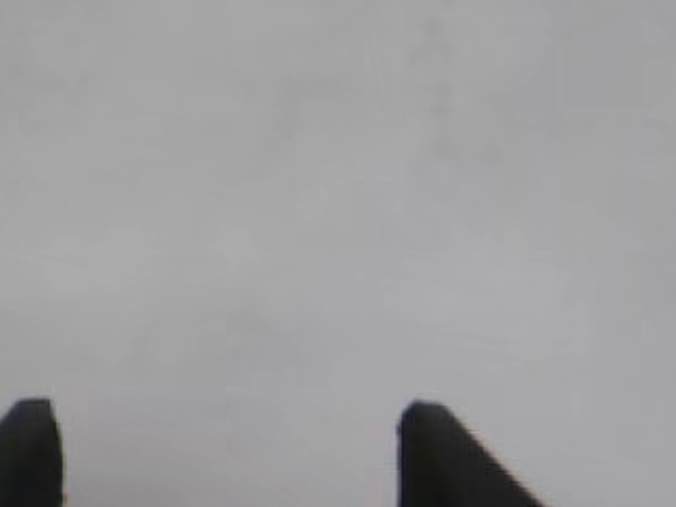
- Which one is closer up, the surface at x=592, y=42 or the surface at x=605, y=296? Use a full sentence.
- Between the surface at x=605, y=296 and the surface at x=592, y=42, the nearer to the camera turns out to be the surface at x=605, y=296.
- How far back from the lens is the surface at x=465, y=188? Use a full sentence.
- From where the picture was taken, the surface at x=465, y=188 is about 43.3 centimeters away.
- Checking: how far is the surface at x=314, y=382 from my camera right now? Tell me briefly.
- The depth of the surface at x=314, y=382 is 37.3 centimeters.
